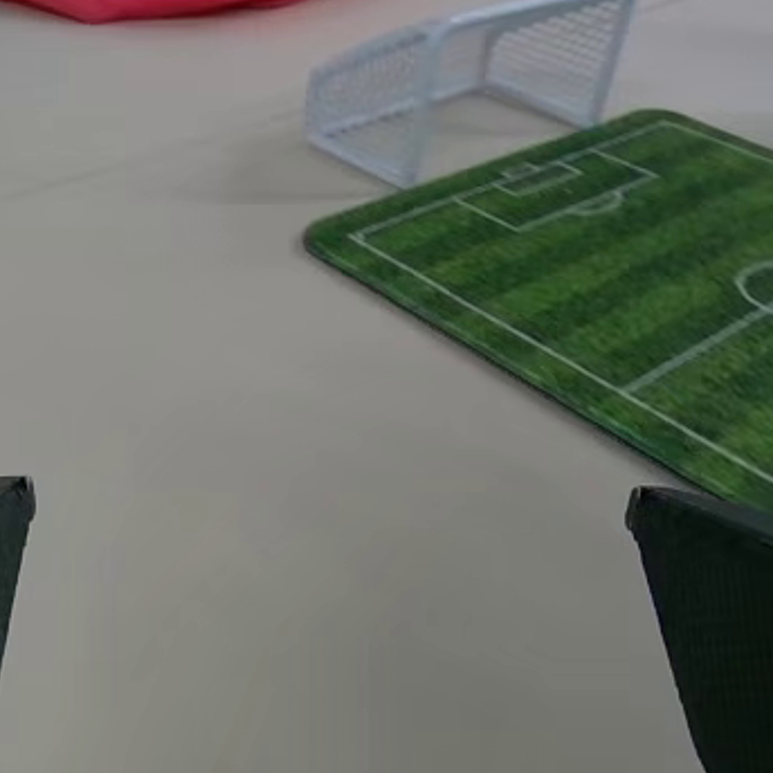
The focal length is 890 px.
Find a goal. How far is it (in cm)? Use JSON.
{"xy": [475, 75], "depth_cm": 39.3}
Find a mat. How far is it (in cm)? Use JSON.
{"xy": [720, 324], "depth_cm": 24.2}
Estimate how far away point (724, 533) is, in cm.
8.2
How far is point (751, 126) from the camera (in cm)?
36.1
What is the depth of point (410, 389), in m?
0.23
